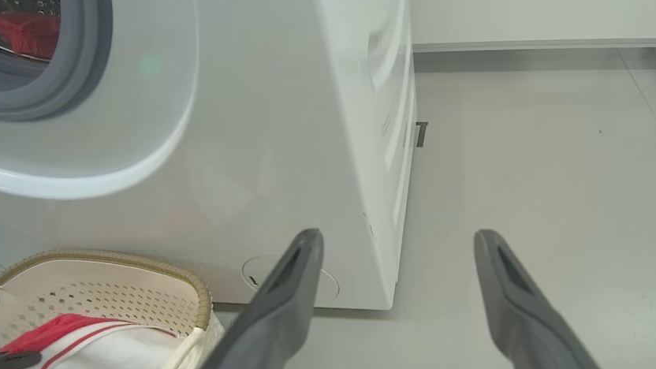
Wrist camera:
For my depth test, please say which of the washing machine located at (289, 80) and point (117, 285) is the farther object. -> point (117, 285)
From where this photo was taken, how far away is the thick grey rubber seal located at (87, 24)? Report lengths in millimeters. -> approximately 266 millimeters
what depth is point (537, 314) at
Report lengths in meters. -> approximately 0.07 meters
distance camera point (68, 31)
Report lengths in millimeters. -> approximately 272 millimeters
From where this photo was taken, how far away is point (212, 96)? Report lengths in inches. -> approximately 10 inches
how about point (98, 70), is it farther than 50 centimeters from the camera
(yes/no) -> no
